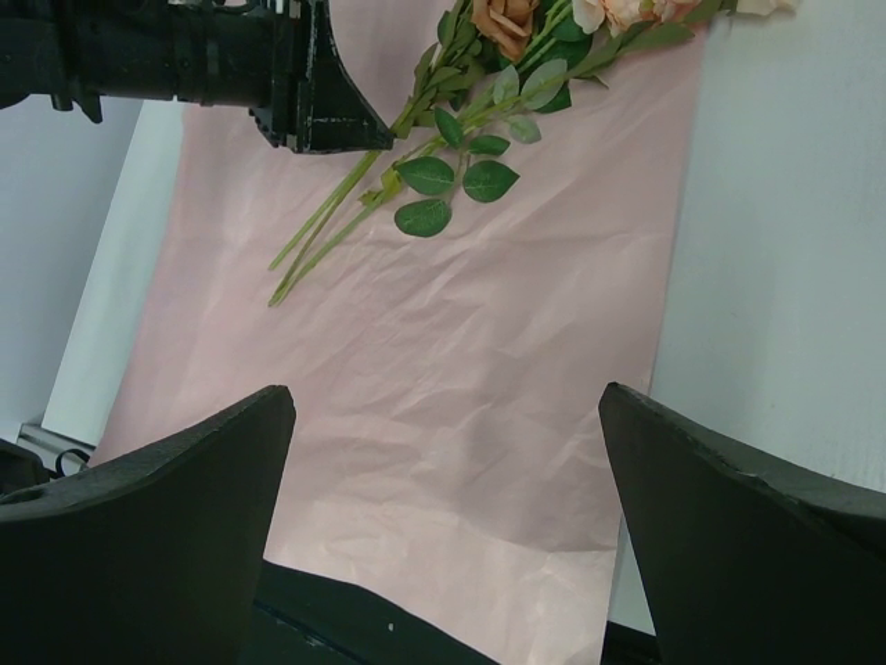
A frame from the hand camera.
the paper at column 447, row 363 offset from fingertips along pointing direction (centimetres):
14.3
